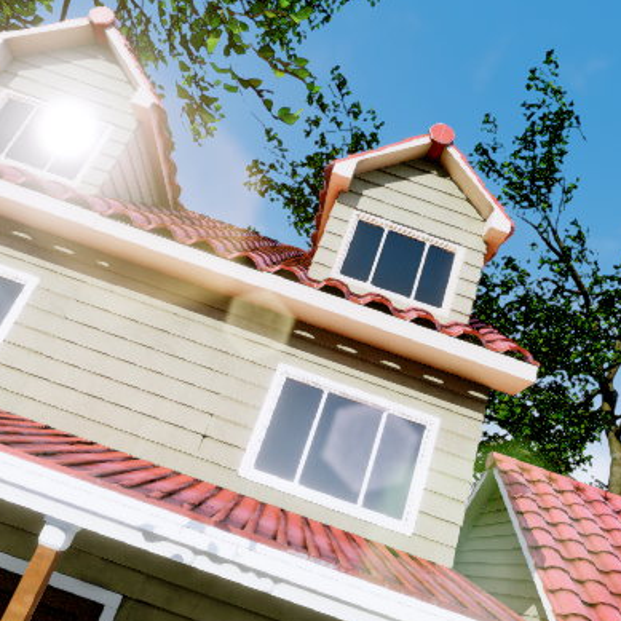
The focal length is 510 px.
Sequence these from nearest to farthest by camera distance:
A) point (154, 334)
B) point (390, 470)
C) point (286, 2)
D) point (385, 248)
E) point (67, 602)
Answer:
point (67, 602) < point (390, 470) < point (154, 334) < point (385, 248) < point (286, 2)

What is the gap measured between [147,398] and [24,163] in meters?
3.64

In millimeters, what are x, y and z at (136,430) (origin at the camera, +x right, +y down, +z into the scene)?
(-1901, 1320, 5436)

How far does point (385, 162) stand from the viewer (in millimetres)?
7395

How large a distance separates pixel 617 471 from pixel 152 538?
24.5 metres

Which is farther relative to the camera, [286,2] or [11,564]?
[286,2]

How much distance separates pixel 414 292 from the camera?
666 cm

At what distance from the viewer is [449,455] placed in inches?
225

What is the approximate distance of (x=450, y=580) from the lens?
4356 millimetres

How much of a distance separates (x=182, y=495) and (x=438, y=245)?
475 centimetres

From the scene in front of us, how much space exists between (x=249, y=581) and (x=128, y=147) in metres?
5.97

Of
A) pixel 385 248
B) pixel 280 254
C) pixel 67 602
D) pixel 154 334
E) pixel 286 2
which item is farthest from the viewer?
pixel 286 2

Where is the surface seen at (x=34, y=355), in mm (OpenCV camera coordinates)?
(-3108, 523, 5702)

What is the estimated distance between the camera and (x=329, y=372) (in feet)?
19.7

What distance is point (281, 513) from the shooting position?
15.8 feet

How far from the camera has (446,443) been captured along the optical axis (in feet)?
18.9

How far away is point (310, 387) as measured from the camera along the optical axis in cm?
595

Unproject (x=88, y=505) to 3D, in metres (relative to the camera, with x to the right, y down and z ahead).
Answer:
(-1.47, 1.29, 3.22)

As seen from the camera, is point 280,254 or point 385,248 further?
point 280,254

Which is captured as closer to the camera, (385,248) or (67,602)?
(67,602)

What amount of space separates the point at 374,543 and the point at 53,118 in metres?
6.83

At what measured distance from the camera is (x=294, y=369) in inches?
235

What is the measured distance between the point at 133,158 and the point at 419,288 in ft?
14.2
